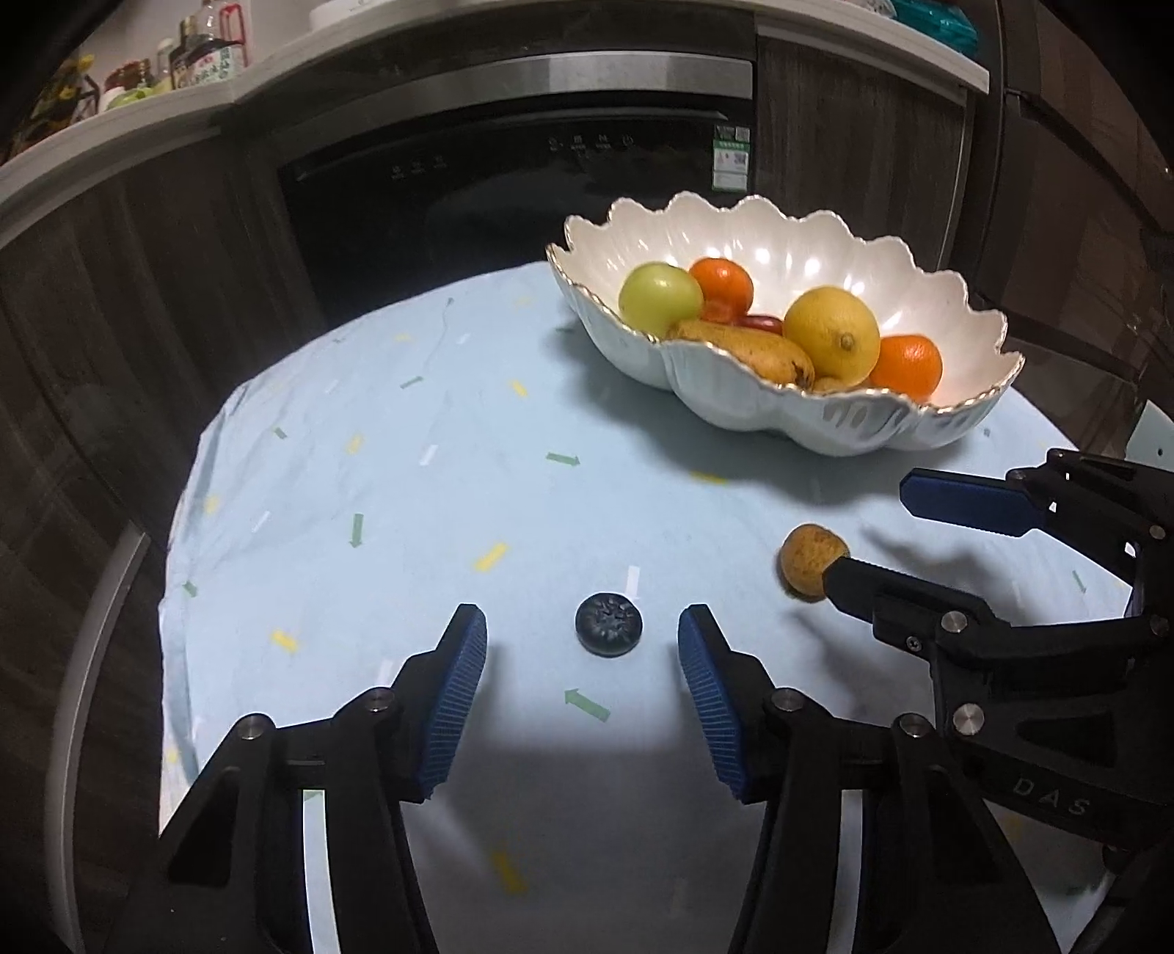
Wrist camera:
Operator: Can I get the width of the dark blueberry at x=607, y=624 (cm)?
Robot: about 2.2 cm
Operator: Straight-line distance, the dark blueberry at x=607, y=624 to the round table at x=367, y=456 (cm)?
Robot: about 15.0 cm
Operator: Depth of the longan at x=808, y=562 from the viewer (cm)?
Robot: about 14.1 cm
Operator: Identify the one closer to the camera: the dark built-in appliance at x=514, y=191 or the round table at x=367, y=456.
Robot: the round table
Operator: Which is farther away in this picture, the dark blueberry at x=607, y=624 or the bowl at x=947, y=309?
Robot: the bowl
